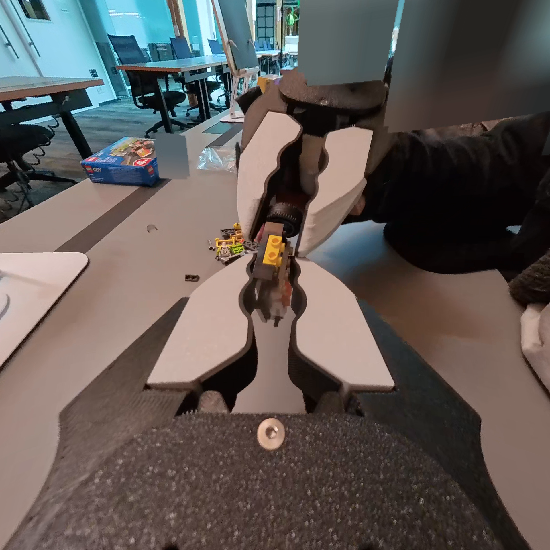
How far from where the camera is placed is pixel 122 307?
0.859 ft

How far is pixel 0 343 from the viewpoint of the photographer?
0.22 m

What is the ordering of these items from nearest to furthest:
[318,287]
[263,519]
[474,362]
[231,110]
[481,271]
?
[263,519]
[318,287]
[474,362]
[481,271]
[231,110]

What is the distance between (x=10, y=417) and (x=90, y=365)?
57 millimetres

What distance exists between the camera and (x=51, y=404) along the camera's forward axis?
0.623ft

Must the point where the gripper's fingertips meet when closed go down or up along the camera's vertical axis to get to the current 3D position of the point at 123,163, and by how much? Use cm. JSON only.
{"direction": "up", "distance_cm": 21.5}

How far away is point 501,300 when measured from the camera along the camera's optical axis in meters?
0.27

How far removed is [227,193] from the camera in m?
0.47

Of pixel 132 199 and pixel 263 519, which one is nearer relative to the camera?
pixel 263 519

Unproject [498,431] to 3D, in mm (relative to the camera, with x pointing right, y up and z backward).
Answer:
(171, -120, -177)

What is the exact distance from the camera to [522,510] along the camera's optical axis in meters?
0.15

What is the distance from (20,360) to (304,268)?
28.5 cm

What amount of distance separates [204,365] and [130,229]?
0.38 m

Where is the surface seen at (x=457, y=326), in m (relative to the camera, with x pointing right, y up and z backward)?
(0.193, -0.055, -0.244)

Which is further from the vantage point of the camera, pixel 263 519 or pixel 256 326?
pixel 256 326

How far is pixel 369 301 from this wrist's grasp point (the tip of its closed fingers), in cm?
17.2

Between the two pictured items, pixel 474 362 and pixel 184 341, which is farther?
pixel 474 362

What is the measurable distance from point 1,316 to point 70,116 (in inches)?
91.56

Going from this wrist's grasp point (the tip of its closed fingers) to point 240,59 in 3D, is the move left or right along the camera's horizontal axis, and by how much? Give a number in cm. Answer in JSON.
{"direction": "left", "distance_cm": 12.6}

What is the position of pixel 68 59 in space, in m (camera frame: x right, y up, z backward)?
(-3.645, 3.796, -4.069)

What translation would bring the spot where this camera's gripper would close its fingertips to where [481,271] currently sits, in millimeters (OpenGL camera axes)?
(273, -5, -160)

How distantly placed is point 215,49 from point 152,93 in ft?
8.54

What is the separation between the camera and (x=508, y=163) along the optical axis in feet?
0.88

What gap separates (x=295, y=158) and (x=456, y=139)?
242 millimetres

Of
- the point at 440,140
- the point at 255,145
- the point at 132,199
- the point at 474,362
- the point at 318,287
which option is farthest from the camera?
the point at 132,199

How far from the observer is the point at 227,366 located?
6.7 centimetres

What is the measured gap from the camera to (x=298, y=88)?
155 mm
